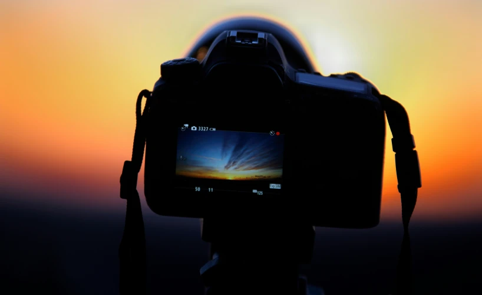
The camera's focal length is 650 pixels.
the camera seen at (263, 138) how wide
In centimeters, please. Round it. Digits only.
14
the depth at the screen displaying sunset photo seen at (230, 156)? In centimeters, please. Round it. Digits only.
39
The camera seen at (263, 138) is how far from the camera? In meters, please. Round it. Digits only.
0.38
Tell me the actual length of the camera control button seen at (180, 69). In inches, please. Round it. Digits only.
1
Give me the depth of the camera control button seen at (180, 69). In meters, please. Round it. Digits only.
0.39
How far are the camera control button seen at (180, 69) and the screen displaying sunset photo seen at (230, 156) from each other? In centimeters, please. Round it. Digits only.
6
